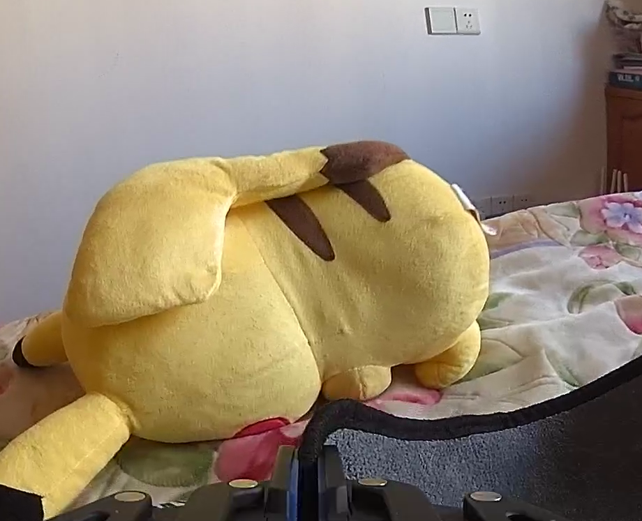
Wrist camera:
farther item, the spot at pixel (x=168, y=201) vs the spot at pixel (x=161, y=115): The spot at pixel (x=161, y=115).
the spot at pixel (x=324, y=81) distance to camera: 133 centimeters.
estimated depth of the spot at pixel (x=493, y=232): 73 centimeters.
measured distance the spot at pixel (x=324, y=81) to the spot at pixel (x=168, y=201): 106 centimeters.
